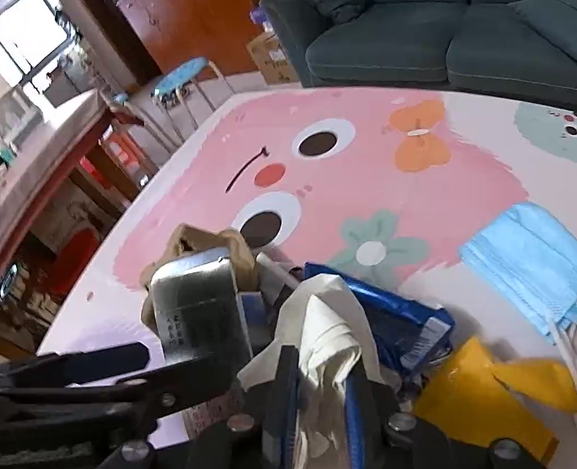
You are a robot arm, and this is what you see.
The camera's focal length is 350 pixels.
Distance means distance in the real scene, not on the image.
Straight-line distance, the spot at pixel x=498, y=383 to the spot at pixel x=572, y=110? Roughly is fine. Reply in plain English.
The spot at pixel x=572, y=110 lies at a distance from the spot at pixel x=498, y=383 of about 112 cm.
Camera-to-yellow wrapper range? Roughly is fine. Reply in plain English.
Judging by eye, the yellow wrapper is 12 cm from the camera.
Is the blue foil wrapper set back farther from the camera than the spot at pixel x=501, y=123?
No.
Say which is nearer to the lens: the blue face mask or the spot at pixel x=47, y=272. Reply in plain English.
Of the blue face mask and the spot at pixel x=47, y=272, the one in front from the camera's view is the blue face mask.
